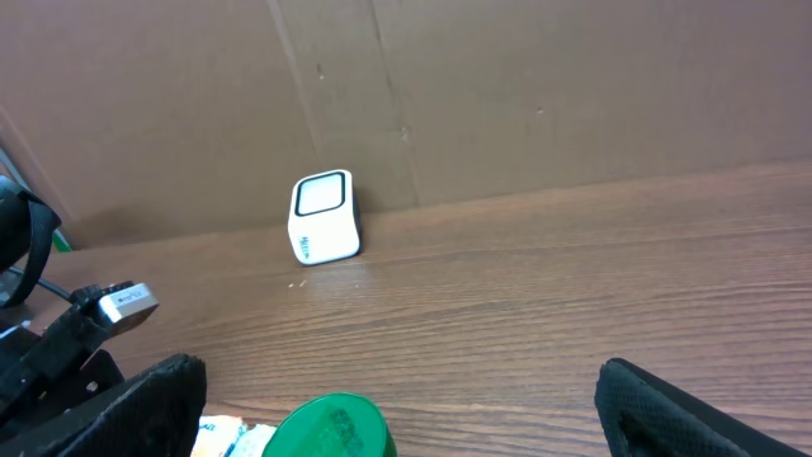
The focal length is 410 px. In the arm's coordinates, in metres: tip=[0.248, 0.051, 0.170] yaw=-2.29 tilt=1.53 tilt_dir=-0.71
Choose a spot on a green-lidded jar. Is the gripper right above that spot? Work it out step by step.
Green-lidded jar: pixel (334, 427)
Where the gripper would land: below the picture
Error right in the picture ≈ -0.057 m
Error up in the picture ≈ 0.066 m
Picture right, in the arm's axes = (cos(yaw), sin(yaw)) = (cos(-2.29), sin(-2.29)) = (-0.659, -0.752)
Picture up, in the arm's axes = (-sin(yaw), cos(yaw)) = (0.752, -0.659)
Move = error right × picture right + error up × picture up = -0.057 × (-0.659, -0.752) + 0.066 × (0.752, -0.659) = (0.087, -0.001) m
Target = tip + move = (0.248, 0.051) + (0.087, -0.001) = (0.335, 0.050) m
Distance to move = √(0.087² + (-0.001)²) = 0.087 m
Lined up (within 0.02 m)? 0.087 ≥ 0.02, so no
